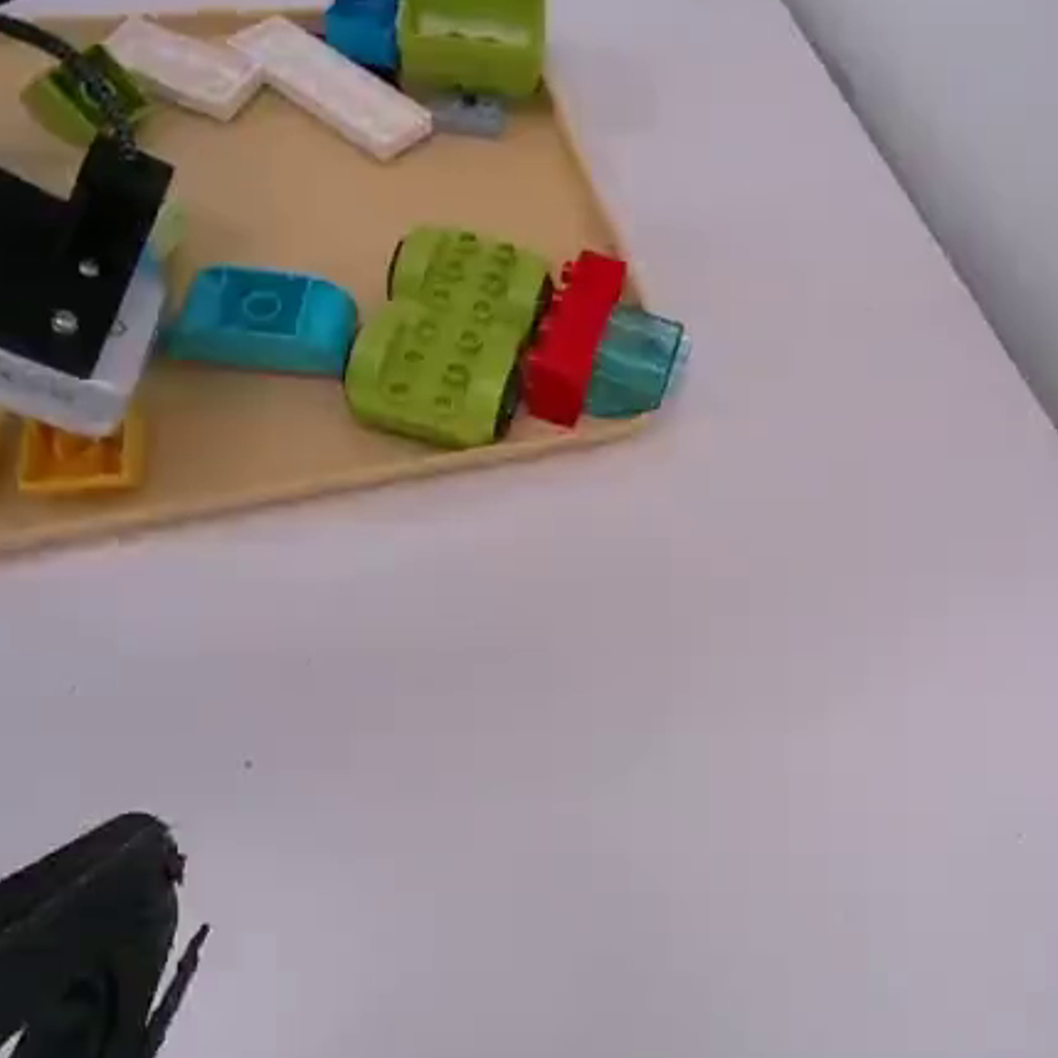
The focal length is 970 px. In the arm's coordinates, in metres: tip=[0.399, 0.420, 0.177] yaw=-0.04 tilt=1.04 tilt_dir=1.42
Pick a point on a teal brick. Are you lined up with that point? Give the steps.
Teal brick: pixel (637, 361)
Where the gripper would land if lowered vertically: (504, 1043)
Offset right in the image ≈ 0.032 m
Offset up in the image ≈ 0.224 m
Image right, in the arm's axes = (cos(yaw), sin(yaw)) = (cos(-0.04), sin(-0.04)) = (0.999, -0.040)
Image up, in the arm's axes = (-sin(yaw), cos(yaw)) = (0.040, 0.999)
Move = offset right · image right + offset up · image up = 0.032 · (0.999, -0.040) + 0.224 · (0.040, 0.999) = (0.041, 0.222) m
New position = tip + move = (0.399, 0.420) + (0.041, 0.222) = (0.440, 0.642) m
Distance to move = √(0.041² + 0.222²) = 0.226 m
Lined up (within 0.02 m)? 0.226 ≥ 0.02, so no
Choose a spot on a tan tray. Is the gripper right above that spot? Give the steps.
Tan tray: pixel (289, 203)
Where the gripper would land if lowered vertically: (504, 1043)
Offset right in the image ≈ -0.114 m
Offset up in the image ≈ 0.313 m
Image right, in the arm's axes = (cos(yaw), sin(yaw)) = (cos(-0.04), sin(-0.04)) = (0.999, -0.040)
Image up, in the arm's axes = (-sin(yaw), cos(yaw)) = (0.040, 0.999)
Move = offset right · image right + offset up · image up = -0.114 · (0.999, -0.040) + 0.313 · (0.040, 0.999) = (-0.101, 0.317) m
New position = tip + move = (0.399, 0.420) + (-0.101, 0.317) = (0.298, 0.737) m
Distance to move = √((-0.101)² + 0.317²) = 0.333 m
Lined up (within 0.02 m)? 0.333 ≥ 0.02, so no
